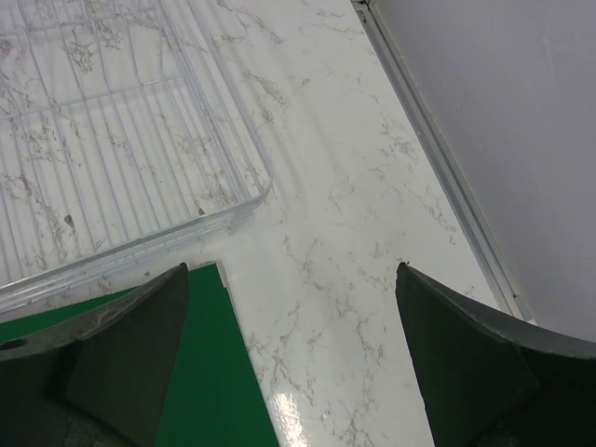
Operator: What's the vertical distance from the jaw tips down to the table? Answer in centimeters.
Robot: 21.6 cm.
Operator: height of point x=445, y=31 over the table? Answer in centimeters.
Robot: 5.0 cm.
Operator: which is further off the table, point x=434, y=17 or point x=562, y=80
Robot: Point x=562, y=80.
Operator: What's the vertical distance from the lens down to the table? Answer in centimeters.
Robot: 36.1 cm.
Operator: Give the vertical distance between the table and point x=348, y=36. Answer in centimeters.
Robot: 0.0 cm.
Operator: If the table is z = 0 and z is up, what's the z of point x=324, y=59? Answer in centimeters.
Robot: 0.0 cm.
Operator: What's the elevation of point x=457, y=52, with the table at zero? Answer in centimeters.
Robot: 4.9 cm.
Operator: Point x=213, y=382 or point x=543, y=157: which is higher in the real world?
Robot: Point x=543, y=157.
